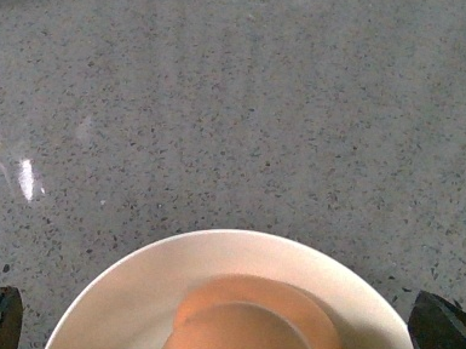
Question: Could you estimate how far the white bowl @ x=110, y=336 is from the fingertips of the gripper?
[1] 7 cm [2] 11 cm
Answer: 1

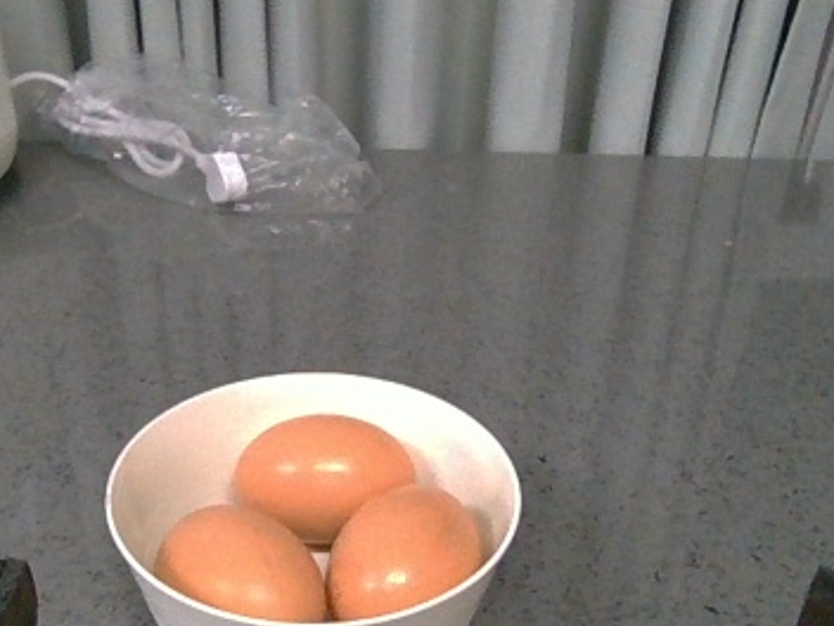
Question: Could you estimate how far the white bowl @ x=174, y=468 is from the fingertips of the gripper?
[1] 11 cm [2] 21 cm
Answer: 2

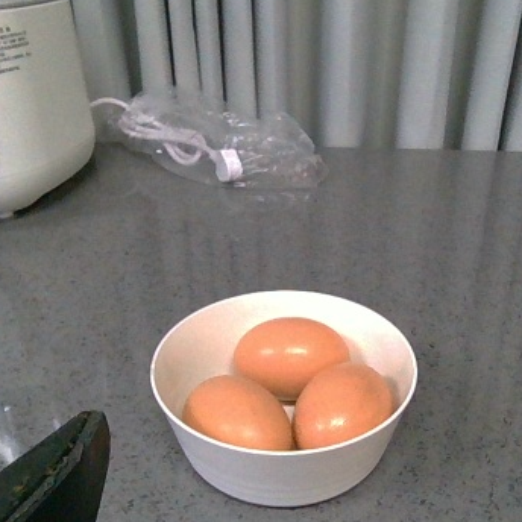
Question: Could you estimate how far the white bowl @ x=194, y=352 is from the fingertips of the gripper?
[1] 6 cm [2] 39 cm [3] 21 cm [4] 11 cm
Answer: 3

